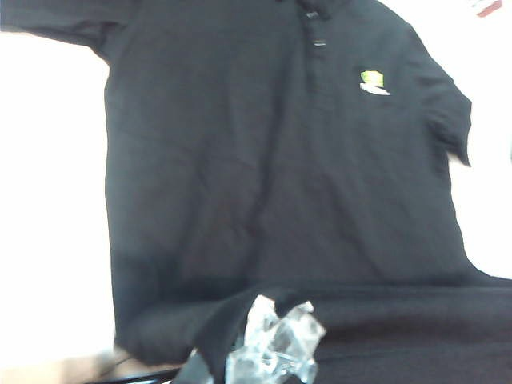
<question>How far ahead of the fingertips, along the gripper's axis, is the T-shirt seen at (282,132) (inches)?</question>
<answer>Approximately 11.3 inches</answer>
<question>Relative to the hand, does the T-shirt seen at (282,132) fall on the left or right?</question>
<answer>Right</answer>
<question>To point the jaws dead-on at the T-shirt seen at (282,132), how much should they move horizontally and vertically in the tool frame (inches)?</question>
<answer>Right: 1.0 inches, down: 1.8 inches</answer>
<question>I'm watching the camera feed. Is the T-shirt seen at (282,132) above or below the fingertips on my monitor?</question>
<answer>Above</answer>
